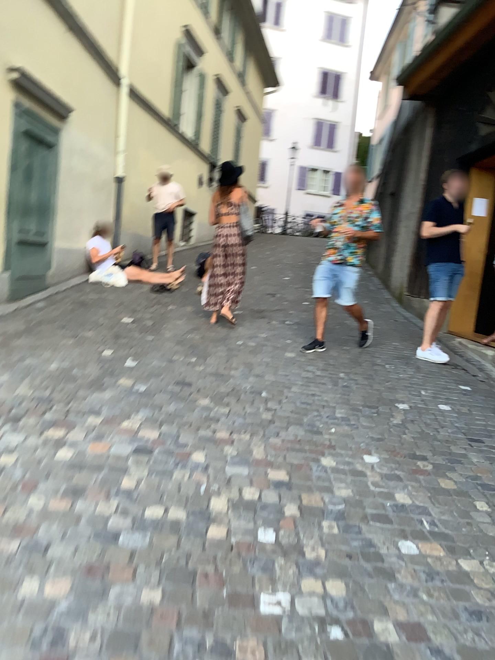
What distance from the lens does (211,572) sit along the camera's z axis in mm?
1992

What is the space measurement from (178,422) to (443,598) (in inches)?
69.1

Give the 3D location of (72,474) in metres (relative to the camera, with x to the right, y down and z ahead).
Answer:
(-0.81, 0.71, 2.55)

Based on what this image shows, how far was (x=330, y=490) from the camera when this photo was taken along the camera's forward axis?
270cm

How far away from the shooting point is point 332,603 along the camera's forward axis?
75.6 inches

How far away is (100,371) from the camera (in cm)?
398

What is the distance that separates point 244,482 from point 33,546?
1006 mm

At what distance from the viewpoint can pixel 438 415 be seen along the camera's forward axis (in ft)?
12.9

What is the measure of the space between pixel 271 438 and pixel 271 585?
127cm

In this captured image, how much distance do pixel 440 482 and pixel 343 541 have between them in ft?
2.94

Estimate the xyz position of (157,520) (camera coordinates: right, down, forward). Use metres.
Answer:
(-0.37, 0.82, 2.27)

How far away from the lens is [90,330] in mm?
4781

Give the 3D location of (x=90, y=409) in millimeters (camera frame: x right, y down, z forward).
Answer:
(-951, 530, 3334)

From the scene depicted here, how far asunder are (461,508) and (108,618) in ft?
5.75

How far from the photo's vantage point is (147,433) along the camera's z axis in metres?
3.08

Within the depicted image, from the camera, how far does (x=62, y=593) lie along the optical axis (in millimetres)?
1815

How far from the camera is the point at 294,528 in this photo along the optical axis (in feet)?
7.62

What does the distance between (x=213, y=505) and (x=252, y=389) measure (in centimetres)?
167
